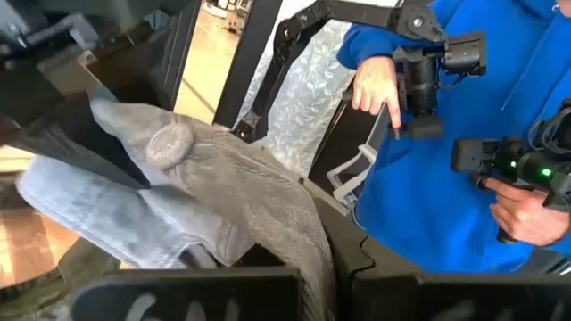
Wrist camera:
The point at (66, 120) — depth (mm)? 137 mm
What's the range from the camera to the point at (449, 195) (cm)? 67 cm
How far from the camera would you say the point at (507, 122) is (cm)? 62 cm
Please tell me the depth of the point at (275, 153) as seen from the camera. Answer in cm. 270 cm
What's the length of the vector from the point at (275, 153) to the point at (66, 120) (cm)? 257 cm
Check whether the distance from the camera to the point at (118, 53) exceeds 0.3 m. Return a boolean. False
